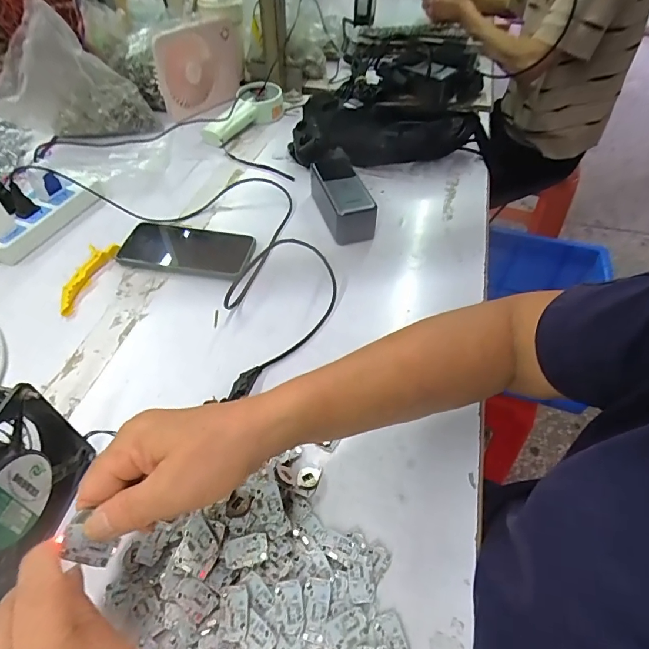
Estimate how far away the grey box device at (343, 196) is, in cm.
56.6
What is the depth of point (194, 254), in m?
0.524
